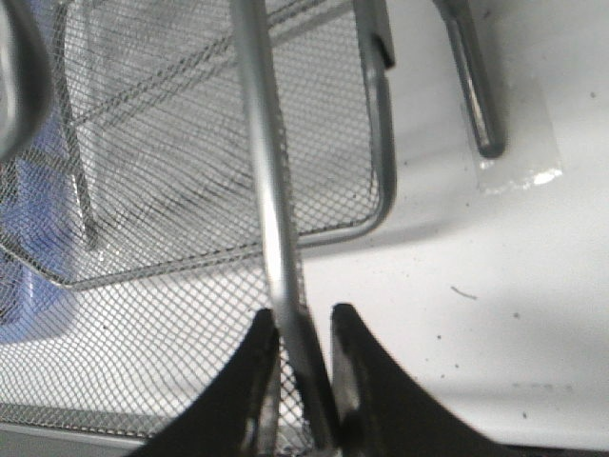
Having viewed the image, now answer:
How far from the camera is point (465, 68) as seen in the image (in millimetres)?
184

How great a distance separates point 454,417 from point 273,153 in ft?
0.166

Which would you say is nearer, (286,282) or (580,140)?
(286,282)

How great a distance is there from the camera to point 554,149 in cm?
17.4

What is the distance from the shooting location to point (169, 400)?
0.293 metres

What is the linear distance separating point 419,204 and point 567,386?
0.284 feet

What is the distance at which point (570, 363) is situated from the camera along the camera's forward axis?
17.0 cm

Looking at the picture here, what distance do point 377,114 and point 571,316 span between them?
0.338 ft

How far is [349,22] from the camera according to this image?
22.1 centimetres

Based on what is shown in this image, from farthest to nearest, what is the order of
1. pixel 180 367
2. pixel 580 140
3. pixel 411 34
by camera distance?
1. pixel 180 367
2. pixel 411 34
3. pixel 580 140

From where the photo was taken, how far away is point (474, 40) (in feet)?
0.603

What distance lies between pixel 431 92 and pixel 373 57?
7.4 centimetres

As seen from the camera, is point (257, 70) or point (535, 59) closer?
point (257, 70)

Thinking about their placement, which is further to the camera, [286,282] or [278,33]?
[278,33]

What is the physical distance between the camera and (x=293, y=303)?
0.086 m

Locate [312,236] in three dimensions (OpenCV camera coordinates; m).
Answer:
(0.004, 0.007, 0.179)

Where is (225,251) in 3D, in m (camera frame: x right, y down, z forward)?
(-0.034, 0.015, 0.209)

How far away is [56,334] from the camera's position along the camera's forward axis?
1.208ft

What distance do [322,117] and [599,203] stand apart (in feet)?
0.400

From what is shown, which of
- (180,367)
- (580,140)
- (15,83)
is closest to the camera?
(15,83)

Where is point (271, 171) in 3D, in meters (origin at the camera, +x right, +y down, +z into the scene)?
(-0.005, -0.008, 0.083)

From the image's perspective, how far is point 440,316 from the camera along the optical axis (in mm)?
197

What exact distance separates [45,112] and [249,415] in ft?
0.183
